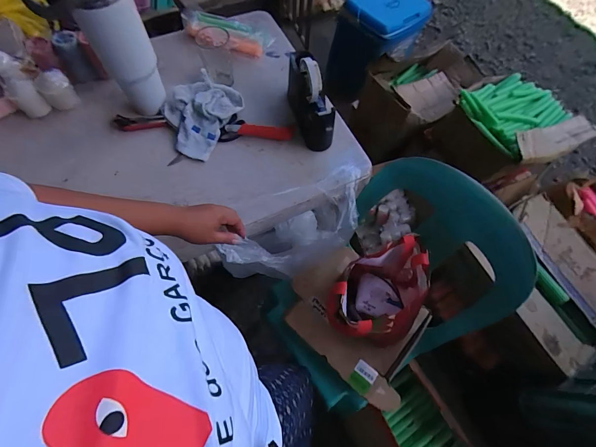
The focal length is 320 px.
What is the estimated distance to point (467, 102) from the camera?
1148 mm

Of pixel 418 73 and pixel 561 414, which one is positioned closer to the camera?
pixel 561 414

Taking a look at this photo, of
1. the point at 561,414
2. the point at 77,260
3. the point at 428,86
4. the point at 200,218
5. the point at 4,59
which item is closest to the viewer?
the point at 77,260

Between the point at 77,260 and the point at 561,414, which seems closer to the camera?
the point at 77,260

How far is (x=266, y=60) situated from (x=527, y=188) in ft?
3.239

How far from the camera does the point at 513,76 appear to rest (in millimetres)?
1227

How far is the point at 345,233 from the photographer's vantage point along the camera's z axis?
0.683 metres

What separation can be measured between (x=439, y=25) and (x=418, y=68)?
3.444 feet

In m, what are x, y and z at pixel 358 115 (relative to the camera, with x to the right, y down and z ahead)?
(0.272, -0.487, 1.446)

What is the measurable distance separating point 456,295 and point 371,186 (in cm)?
61.1

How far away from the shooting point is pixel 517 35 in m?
2.088

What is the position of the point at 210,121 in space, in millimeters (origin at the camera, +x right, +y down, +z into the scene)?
(-189, -221, 694)

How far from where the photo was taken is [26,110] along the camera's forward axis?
0.687 m

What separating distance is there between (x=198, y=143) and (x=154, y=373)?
58.8cm

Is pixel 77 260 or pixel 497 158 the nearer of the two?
pixel 77 260

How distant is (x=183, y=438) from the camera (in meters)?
0.164

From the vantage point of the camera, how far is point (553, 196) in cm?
107.6

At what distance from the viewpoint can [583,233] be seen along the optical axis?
3.434ft

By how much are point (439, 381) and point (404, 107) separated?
1016mm

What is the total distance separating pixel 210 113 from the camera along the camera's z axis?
69.2 centimetres

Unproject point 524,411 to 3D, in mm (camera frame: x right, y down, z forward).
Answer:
(612, 508, 870)

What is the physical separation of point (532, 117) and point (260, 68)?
38.68 inches

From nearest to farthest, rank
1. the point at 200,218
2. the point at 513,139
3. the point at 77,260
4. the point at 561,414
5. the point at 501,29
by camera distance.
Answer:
the point at 77,260 → the point at 200,218 → the point at 561,414 → the point at 513,139 → the point at 501,29
